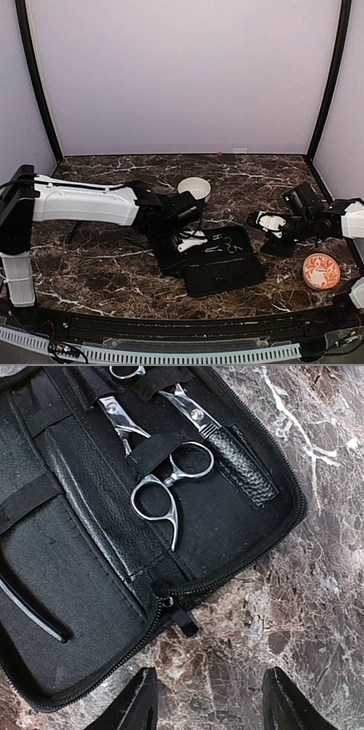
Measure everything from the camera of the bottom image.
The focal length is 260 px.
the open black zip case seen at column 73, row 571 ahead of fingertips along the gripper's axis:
4.9 cm.
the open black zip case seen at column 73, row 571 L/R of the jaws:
Left.
